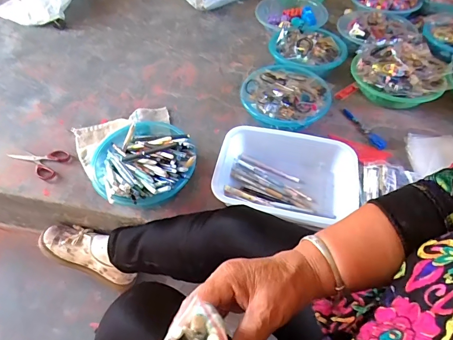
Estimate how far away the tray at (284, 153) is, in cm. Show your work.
Opposite edges: (217, 157), (360, 193)
Physical size across the line of sight ≈ 32.0 cm
Apparent size = √((360 − 217)² + (193 − 157)²) = 147 px
Focal length ≈ 340 px
Depth = focal length × physical size / apparent size = 340 × 32.0 / 147 = 74.0 cm
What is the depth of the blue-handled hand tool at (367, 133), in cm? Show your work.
Opposite edges: (341, 111), (386, 148)
Physical size across the line of sight ≈ 15.1 cm
Apparent size = √((386 − 341)² + (148 − 111)²) = 58 px
Depth = focal length × physical size / apparent size = 340 × 15.1 / 58 = 88.5 cm
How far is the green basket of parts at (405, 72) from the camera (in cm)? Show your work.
Opposite edges: (350, 72), (447, 72)
Physical size across the line of sight ≈ 26.7 cm
Apparent size = 447 − 350 = 97 px
Depth = focal length × physical size / apparent size = 340 × 26.7 / 97 = 93.6 cm
